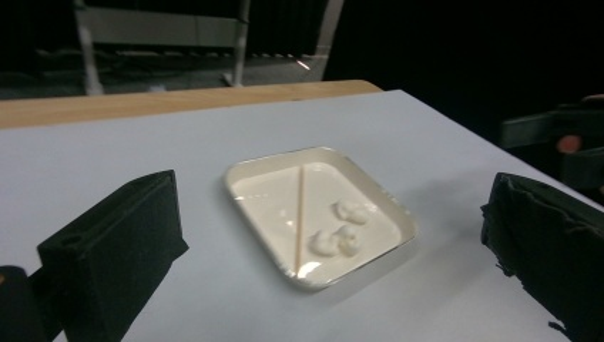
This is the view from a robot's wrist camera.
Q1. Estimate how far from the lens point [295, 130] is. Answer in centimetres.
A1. 41.8 cm.

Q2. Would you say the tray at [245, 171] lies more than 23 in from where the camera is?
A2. No.

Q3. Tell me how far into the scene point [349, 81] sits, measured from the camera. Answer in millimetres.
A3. 654 mm.

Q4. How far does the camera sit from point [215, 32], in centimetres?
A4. 169.1 cm.

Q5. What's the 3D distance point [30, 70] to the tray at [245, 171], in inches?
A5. 61.8 in.

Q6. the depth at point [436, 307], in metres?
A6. 0.249 m.

